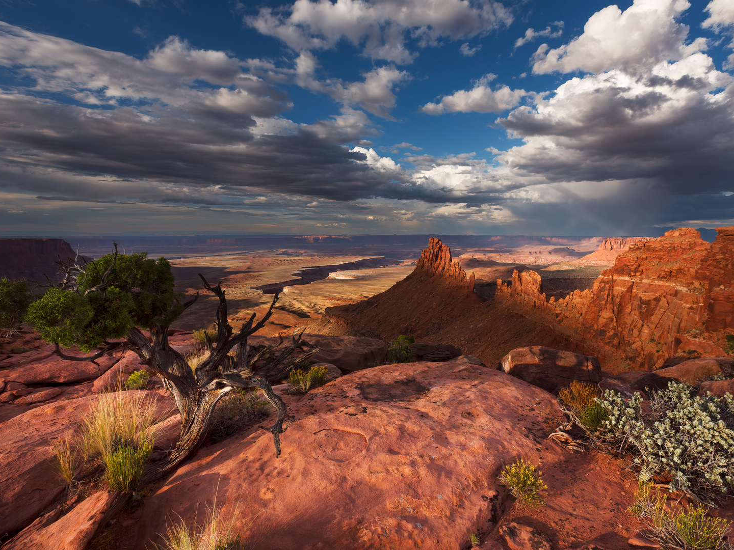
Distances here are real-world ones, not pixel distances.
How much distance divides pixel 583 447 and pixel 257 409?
747 centimetres

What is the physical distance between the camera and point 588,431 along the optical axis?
635 centimetres

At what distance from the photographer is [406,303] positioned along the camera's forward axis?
185 feet

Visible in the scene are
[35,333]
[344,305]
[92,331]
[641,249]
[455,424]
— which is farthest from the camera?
[344,305]

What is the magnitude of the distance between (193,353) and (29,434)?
221 inches

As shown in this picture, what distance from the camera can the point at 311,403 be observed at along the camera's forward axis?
8262 millimetres

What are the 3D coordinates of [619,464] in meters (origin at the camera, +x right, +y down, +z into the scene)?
(4.79, 3.59, 5.68)

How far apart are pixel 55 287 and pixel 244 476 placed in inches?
185

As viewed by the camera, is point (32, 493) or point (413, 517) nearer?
point (413, 517)

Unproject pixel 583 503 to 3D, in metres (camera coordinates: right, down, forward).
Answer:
(3.47, 3.67, 4.82)

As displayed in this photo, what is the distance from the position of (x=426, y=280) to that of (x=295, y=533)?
57099mm

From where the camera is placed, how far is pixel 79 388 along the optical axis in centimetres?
1192

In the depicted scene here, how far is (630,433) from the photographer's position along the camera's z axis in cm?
562

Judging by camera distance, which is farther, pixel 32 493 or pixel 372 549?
pixel 32 493

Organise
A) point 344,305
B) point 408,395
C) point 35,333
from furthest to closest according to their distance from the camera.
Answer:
point 344,305 → point 35,333 → point 408,395

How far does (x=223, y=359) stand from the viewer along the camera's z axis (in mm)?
7040

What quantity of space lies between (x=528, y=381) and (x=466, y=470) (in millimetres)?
7063

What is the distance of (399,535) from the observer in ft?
14.2

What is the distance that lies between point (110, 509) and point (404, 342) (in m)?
20.6

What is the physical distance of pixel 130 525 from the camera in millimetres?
5011

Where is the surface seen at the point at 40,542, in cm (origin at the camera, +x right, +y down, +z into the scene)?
(-455, 376, 463)

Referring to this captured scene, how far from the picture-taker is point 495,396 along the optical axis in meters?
8.30

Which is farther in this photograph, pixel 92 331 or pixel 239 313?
pixel 239 313
